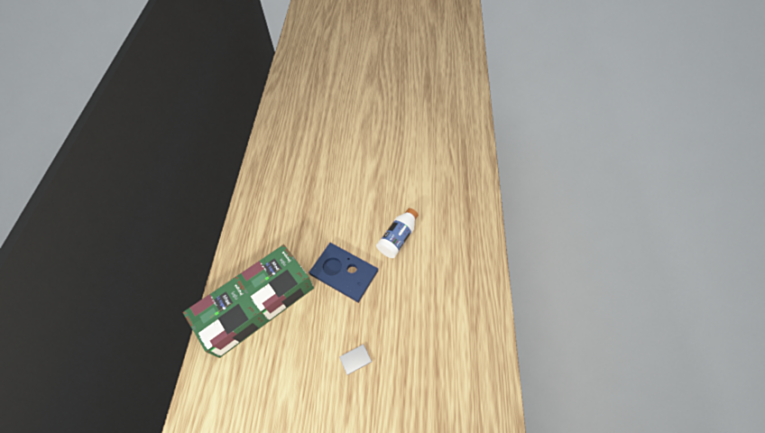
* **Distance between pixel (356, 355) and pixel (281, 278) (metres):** 0.218
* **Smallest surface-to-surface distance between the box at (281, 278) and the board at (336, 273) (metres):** 0.009
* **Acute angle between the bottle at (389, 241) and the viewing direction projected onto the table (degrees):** 33
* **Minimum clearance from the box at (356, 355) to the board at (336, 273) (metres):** 0.088
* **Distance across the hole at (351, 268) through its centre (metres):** 0.022
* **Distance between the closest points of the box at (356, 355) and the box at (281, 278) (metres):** 0.152
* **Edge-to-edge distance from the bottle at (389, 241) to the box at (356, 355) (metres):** 0.197
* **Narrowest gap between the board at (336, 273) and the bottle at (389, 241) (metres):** 0.041
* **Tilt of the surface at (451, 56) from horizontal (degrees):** 0
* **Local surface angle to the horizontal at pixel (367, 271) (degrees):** 0
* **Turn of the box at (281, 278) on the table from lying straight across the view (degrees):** 39
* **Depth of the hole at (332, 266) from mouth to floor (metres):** 0.013
